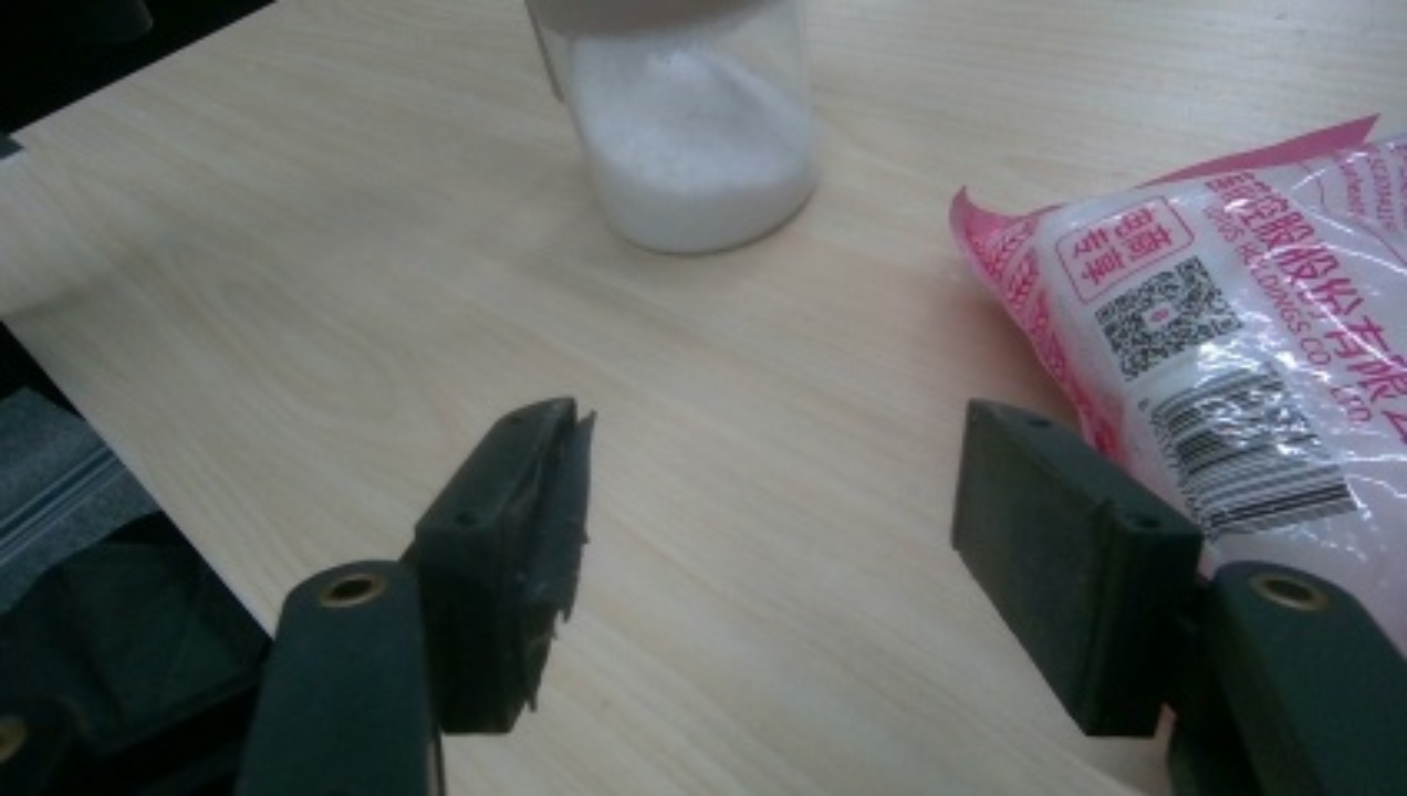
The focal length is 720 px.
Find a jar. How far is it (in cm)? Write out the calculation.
Position in the image: (698, 134)
Edge pixels: (575, 127), (814, 127)
Size in pixels = 814 - 575 = 239 px
Actual size ≈ 7.6 cm
Depth = focal length * actual size / size in pixels = 720 * 7.6 / 239 = 22.9 cm
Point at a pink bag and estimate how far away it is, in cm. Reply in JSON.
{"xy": [1212, 333], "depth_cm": 12.9}
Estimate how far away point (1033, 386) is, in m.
0.18
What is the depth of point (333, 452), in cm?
21.4
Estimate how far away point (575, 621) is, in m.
0.17
